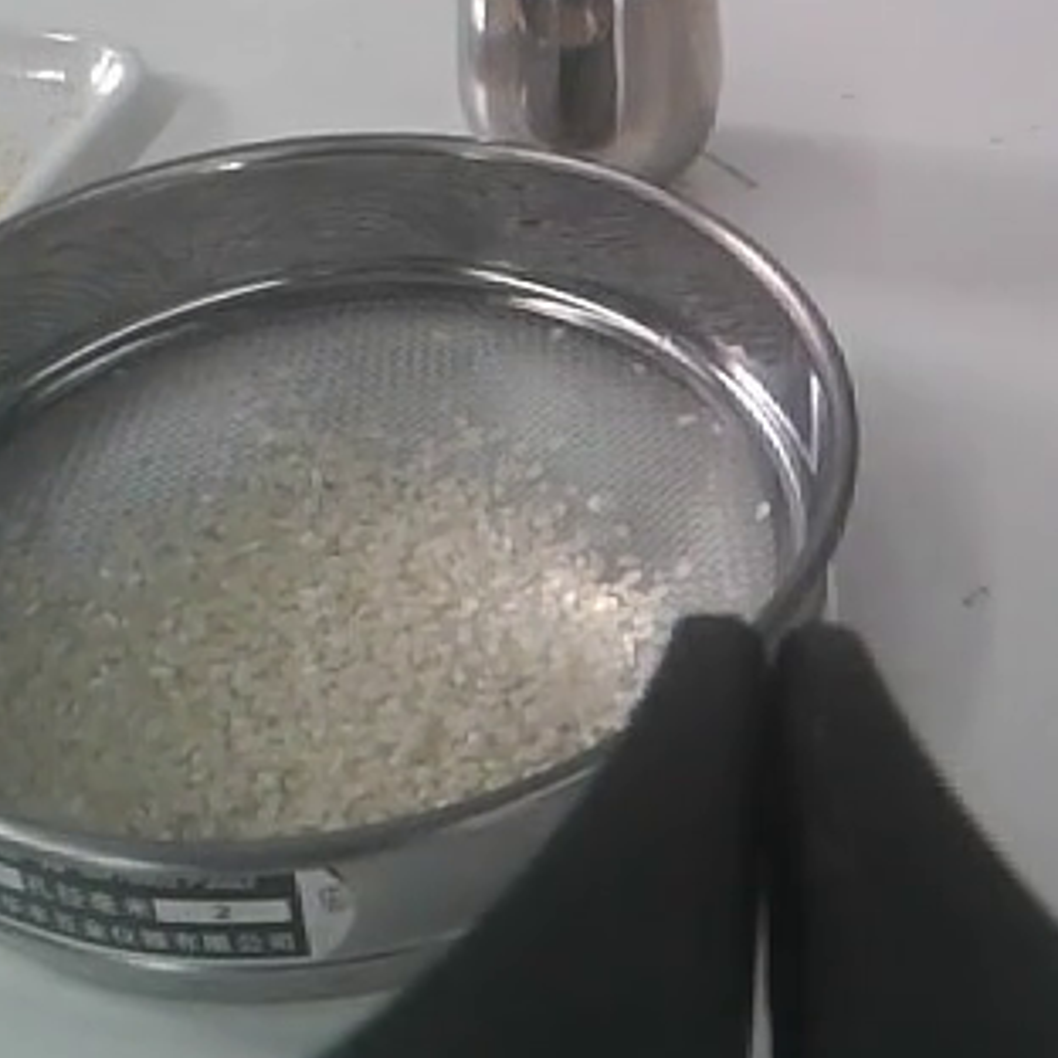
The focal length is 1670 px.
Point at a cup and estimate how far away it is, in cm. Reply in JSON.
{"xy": [588, 5], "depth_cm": 44.2}
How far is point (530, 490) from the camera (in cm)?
39.0
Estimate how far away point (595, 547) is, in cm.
37.6
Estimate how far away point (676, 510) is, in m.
0.39
